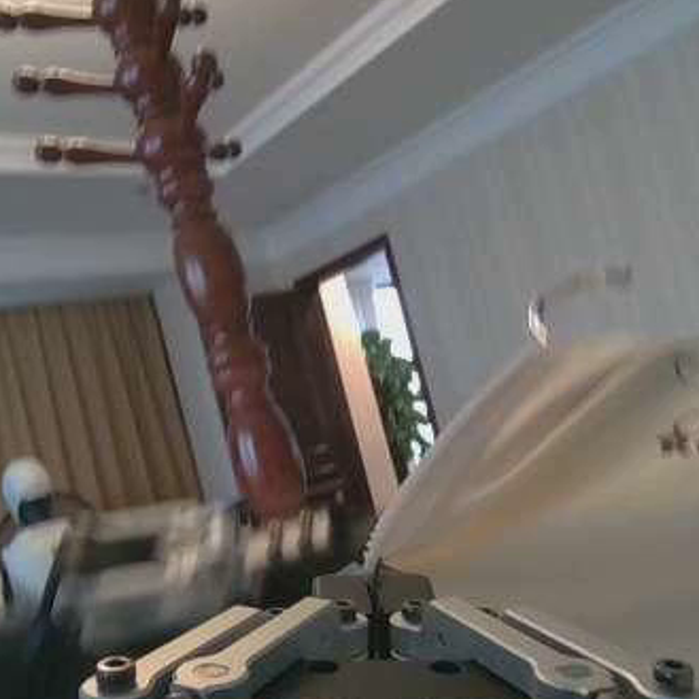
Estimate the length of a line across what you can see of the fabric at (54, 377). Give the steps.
Real size ≈ 120.4 cm
Edges: (43, 309), (74, 491)
Apparent size = √((74 - 43)² + (491 - 309)²) = 185 px
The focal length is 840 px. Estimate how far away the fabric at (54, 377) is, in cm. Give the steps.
Distance = focal length · real size / apparent size = 840 · 120.4 / 185 = 546.7 cm
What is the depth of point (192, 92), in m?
1.030
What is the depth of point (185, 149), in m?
0.998
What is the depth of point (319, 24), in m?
3.404
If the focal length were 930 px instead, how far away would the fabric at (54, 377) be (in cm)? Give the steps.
Distance = focal length · real size / apparent size = 930 · 120.4 / 185 = 605.3 cm
